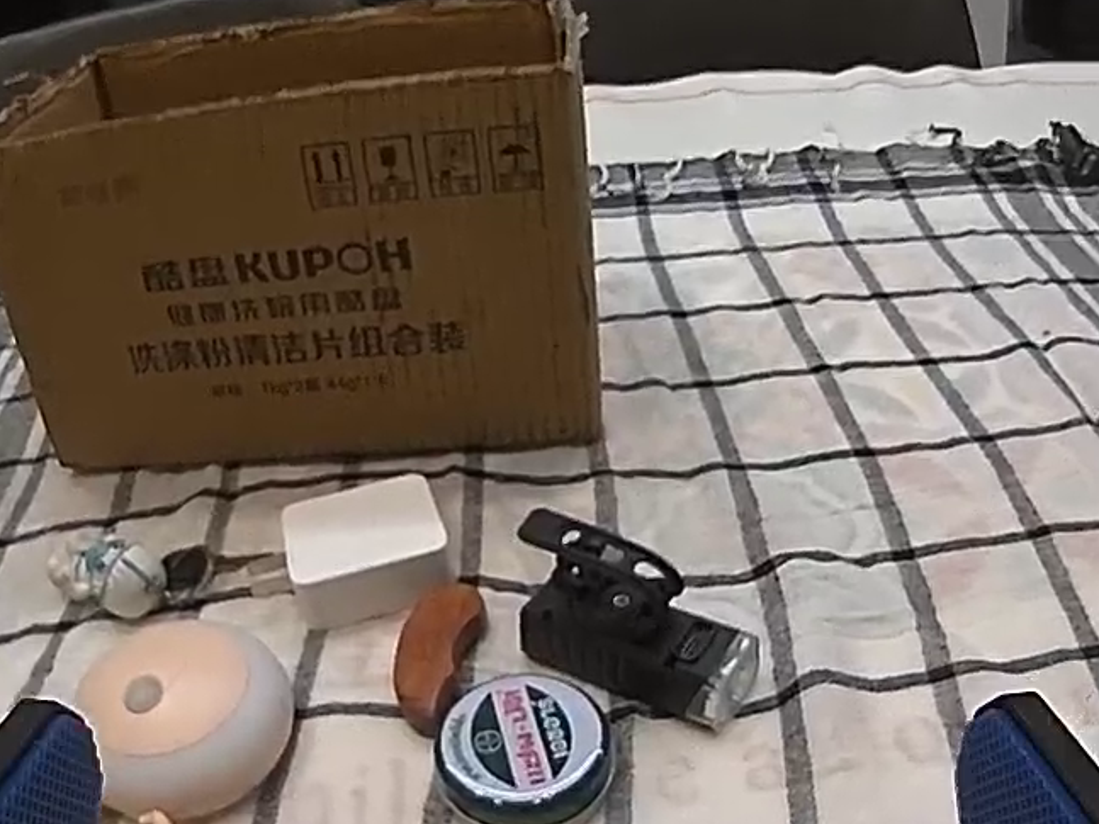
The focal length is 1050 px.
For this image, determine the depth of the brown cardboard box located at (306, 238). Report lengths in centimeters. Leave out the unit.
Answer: 36.3
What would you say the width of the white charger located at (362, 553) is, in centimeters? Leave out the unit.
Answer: 5.5
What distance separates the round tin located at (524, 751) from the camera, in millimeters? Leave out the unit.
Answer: 274
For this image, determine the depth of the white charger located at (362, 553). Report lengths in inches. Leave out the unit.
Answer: 13.5
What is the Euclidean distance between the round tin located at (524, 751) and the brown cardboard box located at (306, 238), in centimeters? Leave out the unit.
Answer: 19.3
